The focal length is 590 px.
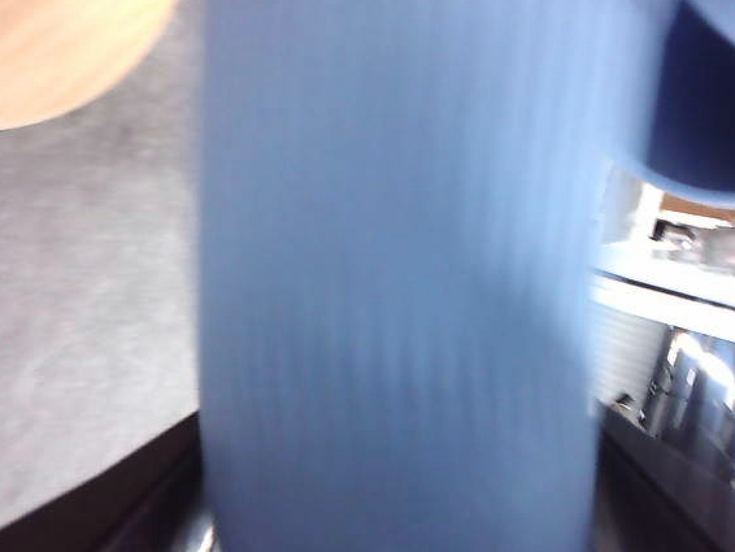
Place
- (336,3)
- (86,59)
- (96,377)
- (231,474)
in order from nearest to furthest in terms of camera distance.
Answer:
(336,3)
(231,474)
(86,59)
(96,377)

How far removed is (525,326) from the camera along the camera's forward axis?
0.240 feet

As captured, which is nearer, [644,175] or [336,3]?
[336,3]

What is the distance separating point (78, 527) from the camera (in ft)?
0.258

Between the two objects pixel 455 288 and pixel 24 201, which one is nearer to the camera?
pixel 455 288

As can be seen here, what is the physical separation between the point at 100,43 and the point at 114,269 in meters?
0.091

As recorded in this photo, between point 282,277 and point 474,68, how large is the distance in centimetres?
3.4

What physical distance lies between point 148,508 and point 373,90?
0.064 m

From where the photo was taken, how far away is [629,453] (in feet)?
0.309

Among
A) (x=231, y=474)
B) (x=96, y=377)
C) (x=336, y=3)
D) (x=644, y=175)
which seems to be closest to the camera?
(x=336, y=3)

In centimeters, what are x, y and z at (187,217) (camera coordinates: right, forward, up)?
(-8.4, 28.1, 2.7)

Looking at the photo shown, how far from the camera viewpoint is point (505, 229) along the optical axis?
7.0 centimetres

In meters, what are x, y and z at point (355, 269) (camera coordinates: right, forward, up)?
(-0.001, 0.072, 0.001)

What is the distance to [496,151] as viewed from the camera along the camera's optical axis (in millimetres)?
67

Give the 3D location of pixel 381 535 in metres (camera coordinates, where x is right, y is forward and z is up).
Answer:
(0.002, 0.081, -0.035)

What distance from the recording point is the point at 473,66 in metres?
0.065

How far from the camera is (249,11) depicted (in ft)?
0.221

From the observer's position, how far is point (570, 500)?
0.261 ft

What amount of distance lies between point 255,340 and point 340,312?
1.3 centimetres

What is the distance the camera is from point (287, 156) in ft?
0.230

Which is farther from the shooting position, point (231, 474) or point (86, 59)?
point (86, 59)
